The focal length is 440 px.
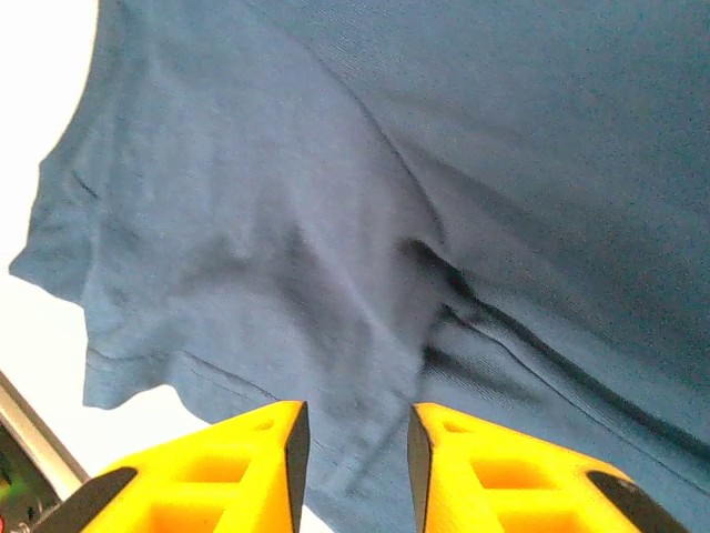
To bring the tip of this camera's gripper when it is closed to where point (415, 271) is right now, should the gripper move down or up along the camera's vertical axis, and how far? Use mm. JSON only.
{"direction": "up", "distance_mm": 32}

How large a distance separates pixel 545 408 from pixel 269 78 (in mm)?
157

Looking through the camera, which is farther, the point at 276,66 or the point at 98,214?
the point at 98,214

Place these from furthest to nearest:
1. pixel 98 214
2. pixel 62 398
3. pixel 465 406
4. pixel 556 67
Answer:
1. pixel 62 398
2. pixel 98 214
3. pixel 465 406
4. pixel 556 67

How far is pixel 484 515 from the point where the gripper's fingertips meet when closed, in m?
0.043

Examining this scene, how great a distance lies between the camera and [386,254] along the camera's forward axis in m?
0.154

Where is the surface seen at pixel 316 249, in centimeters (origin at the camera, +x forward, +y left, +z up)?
(17.0, 1.4, 0.7)

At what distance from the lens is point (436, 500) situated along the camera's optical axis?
0.067 metres

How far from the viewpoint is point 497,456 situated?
71 millimetres

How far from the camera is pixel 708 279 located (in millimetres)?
108

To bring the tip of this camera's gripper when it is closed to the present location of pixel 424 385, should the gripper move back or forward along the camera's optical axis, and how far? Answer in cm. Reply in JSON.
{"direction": "forward", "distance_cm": 5.8}

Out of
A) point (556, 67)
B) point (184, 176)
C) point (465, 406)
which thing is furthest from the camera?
point (184, 176)

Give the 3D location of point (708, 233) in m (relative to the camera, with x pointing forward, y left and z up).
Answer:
(0.109, -0.090, 0.008)

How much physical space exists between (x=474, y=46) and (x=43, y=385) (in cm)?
31.7

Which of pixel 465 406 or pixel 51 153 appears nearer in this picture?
pixel 465 406

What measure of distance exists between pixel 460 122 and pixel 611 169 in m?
0.046

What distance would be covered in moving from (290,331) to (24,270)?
8.12 inches

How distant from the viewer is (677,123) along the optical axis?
11.1 centimetres

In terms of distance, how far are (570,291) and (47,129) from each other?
289mm

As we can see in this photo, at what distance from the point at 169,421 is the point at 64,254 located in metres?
0.120

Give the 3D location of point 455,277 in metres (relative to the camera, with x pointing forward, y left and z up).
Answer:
(0.143, -0.033, -0.003)

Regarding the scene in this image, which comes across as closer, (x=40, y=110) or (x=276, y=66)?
(x=276, y=66)

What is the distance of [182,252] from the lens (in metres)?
0.207

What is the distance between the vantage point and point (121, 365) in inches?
8.33

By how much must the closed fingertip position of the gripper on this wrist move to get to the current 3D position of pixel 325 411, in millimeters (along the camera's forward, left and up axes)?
(77, 12, -23)

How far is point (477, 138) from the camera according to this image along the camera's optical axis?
5.39 inches

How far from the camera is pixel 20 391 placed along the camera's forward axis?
0.298 metres
